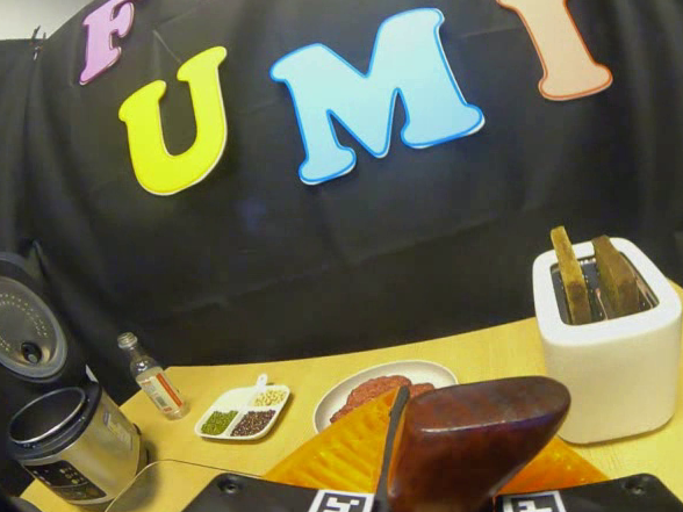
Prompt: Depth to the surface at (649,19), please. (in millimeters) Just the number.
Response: 394

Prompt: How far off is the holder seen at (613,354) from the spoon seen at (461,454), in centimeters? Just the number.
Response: 25.1

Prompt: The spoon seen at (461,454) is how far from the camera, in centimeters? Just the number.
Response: 5.1

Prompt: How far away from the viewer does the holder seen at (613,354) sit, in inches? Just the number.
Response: 8.5

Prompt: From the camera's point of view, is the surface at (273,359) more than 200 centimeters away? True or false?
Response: false

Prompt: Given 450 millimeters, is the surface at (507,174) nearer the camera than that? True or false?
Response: false

